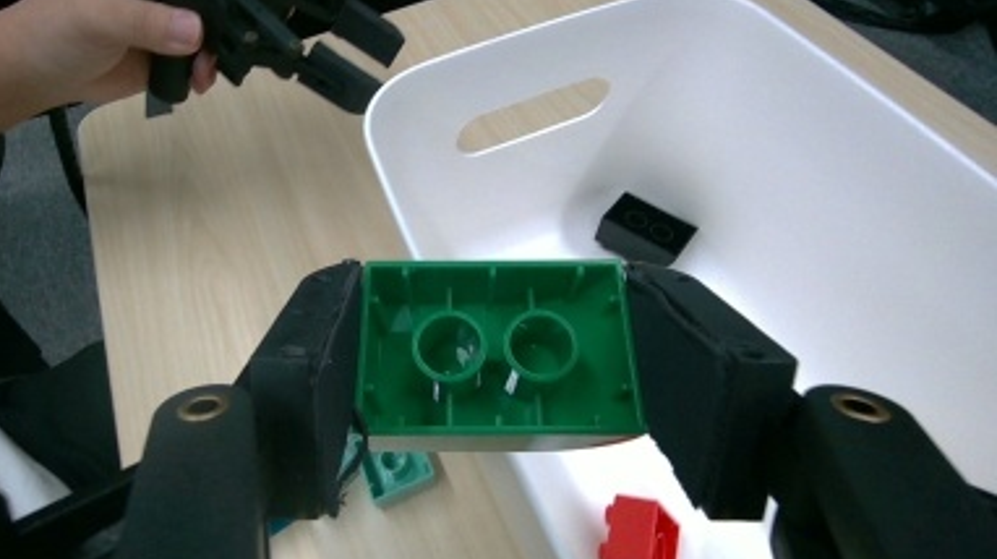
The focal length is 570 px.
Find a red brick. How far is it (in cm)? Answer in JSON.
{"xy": [640, 534], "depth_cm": 23.8}
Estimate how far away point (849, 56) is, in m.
0.434
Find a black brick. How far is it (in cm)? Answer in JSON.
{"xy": [645, 228], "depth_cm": 32.4}
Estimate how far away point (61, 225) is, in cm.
119.8
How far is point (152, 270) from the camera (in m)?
0.365
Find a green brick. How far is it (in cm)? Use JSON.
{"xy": [491, 346], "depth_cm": 9.9}
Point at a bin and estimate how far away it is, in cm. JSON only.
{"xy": [805, 150], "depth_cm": 24.1}
